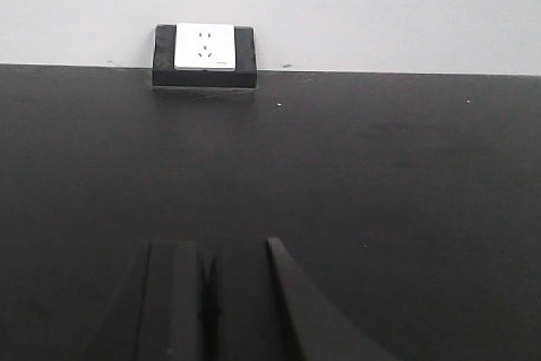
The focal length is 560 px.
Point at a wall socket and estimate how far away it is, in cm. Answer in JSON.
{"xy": [203, 44], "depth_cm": 80.5}
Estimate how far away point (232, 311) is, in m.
0.092
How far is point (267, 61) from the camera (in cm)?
86.9
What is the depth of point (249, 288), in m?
0.099
